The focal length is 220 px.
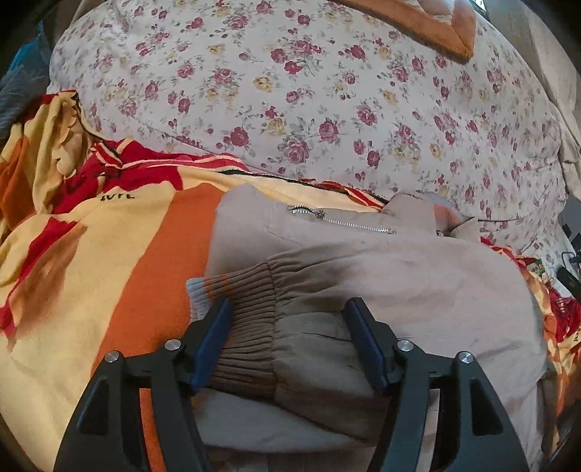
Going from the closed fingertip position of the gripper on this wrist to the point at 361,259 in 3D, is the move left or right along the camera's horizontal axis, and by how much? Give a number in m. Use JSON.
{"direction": "right", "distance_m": 0.044}

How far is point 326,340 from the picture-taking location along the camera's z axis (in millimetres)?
99

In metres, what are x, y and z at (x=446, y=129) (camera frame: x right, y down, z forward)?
(0.247, -0.181, 0.257)

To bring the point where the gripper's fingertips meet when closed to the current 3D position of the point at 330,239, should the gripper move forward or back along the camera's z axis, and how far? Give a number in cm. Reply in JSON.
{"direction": "forward", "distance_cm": 2.3}

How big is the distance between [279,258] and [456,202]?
31.9 cm

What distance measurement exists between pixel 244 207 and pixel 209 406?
0.433 ft

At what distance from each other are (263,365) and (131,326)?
0.084 m

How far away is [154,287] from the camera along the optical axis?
12.5 cm

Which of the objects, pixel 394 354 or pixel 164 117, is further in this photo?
pixel 164 117

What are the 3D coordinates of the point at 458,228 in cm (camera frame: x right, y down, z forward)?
(22.3, -2.0, 23.6)

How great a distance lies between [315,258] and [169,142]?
0.259 meters

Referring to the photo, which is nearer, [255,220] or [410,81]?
[255,220]

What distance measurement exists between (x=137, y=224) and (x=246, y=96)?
0.658 feet

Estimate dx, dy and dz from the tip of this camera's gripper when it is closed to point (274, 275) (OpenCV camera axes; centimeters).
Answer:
(-0.9, -1.7, -0.6)

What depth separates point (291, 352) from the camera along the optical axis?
94 millimetres

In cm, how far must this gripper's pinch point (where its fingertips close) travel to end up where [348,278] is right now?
3.7

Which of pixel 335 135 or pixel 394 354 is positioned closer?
pixel 394 354

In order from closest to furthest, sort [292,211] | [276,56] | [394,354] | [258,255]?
[394,354]
[258,255]
[292,211]
[276,56]

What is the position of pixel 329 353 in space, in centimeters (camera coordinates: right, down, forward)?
(1.8, 5.0, 9.2)

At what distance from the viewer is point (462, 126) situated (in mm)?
263

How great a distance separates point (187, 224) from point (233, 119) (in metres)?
0.156

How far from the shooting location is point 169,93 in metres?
0.223

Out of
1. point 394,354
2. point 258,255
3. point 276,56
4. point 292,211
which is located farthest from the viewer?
point 276,56

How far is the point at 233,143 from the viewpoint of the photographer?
0.254 metres

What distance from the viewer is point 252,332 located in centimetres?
10.6

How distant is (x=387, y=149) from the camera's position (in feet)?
0.848

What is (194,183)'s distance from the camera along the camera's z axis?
225 mm
